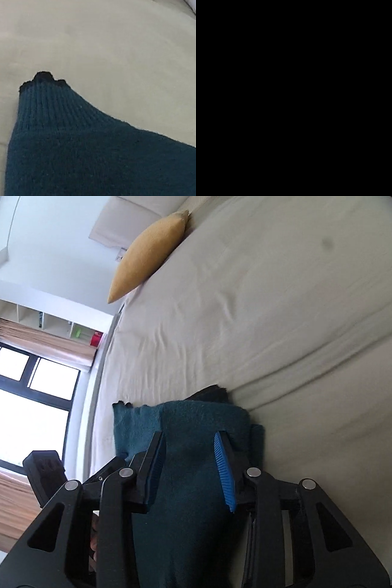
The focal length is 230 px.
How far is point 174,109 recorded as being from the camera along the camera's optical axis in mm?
236

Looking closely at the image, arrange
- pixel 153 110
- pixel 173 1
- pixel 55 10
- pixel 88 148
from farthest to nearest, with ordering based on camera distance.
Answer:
pixel 173 1 > pixel 55 10 > pixel 153 110 > pixel 88 148

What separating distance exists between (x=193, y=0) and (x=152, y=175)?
0.79 m

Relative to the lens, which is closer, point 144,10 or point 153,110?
point 153,110

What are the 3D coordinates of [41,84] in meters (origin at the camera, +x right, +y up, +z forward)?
(-0.043, 0.011, 0.170)

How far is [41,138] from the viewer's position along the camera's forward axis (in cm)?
13.4

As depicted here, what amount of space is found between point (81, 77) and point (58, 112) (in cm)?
7.7

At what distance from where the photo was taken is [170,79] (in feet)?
0.92

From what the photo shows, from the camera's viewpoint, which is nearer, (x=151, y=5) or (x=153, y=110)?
(x=153, y=110)

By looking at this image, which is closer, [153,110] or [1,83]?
[1,83]

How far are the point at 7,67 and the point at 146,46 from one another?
0.20 metres

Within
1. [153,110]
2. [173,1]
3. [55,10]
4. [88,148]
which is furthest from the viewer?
[173,1]

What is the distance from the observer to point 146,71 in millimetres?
273

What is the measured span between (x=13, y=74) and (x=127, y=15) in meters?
0.27

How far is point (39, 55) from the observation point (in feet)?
0.74

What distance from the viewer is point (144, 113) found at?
0.706 feet

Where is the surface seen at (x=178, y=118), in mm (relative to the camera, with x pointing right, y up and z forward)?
(85, -20, 228)

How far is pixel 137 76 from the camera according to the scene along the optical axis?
25.7 centimetres

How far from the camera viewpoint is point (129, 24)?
1.187 ft

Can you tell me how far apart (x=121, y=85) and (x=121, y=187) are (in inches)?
4.98

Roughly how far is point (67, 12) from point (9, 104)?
8.05 inches

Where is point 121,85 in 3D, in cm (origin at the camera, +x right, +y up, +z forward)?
(2.4, 1.3, 23.5)

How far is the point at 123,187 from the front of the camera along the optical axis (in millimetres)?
127
